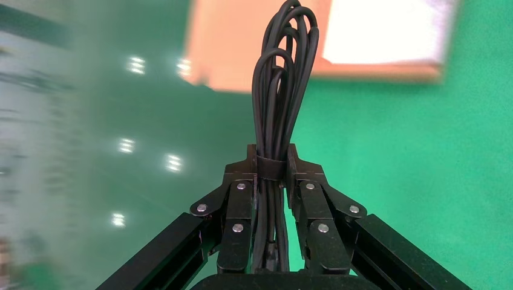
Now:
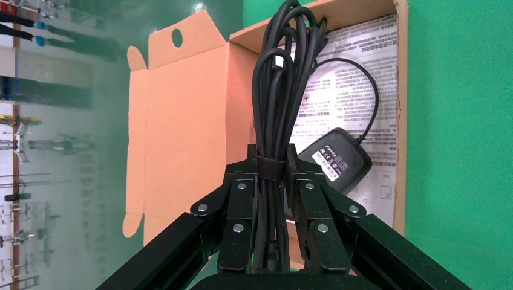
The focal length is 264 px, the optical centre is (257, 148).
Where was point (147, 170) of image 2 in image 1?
[214, 25]
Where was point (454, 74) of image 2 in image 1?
out of view
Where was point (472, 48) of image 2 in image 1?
out of view
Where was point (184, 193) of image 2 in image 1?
[255, 38]
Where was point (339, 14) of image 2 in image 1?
out of view
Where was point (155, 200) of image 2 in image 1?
[220, 50]
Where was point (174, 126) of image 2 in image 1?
out of view
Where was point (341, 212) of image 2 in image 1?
on the gripper
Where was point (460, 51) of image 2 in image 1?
out of view
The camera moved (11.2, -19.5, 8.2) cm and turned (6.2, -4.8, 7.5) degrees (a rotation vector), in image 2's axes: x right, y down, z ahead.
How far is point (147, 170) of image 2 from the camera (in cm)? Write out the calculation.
Match in image 1: (214, 25)
Lens distortion: small
Without the rotation = (214, 25) rotated by (-6.2, 4.8, -7.5) degrees = (225, 64)
Disparity in y = 64 − 170 = -106 px
Pixels from centre = 64 − 148 = -84 px
Depth = (focal length × move down − pixels from centre × move ahead) ÷ disparity = (264 × (-19.5) − (-84) × 8.2) ÷ (-106) = (-5148 − (-688.8)) ÷ (-106) = -4459.2 ÷ (-106) = 42.1 cm
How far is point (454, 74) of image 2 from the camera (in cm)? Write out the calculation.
Match in image 1: out of view, so can't triangulate
Estimated depth ≈ 19.2 cm
